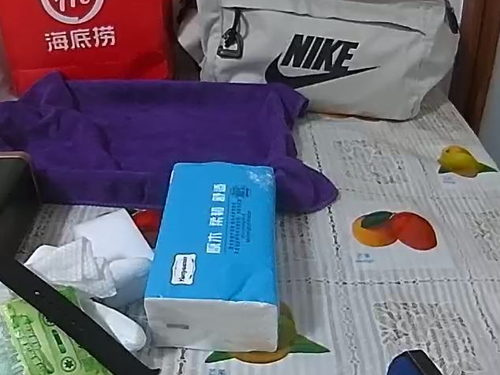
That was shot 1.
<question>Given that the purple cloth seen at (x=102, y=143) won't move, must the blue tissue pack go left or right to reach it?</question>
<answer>Left</answer>
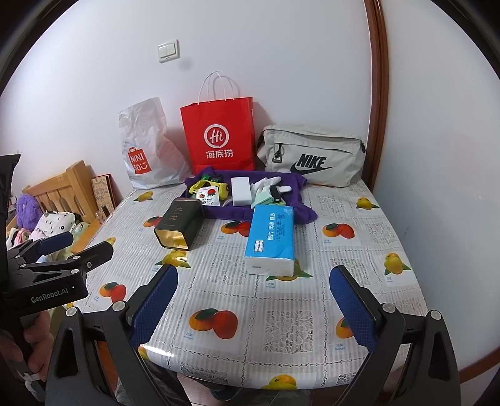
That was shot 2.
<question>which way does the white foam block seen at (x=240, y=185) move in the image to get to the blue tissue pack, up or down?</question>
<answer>Down</answer>
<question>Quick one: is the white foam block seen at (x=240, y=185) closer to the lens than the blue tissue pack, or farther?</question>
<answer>Farther</answer>
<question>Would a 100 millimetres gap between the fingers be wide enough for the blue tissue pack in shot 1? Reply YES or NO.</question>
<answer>YES</answer>
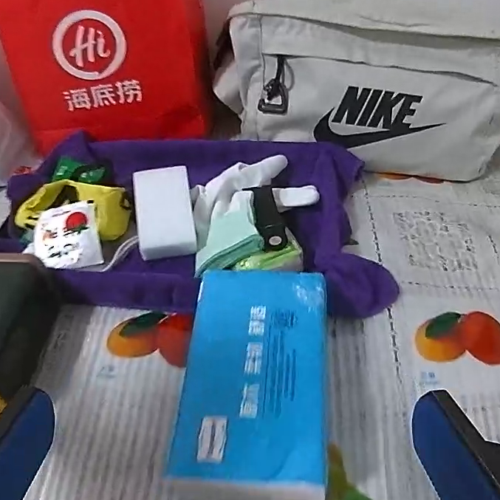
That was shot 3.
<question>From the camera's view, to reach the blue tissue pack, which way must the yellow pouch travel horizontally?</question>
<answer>Right</answer>
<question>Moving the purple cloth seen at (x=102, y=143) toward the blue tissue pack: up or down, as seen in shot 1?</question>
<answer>Down</answer>
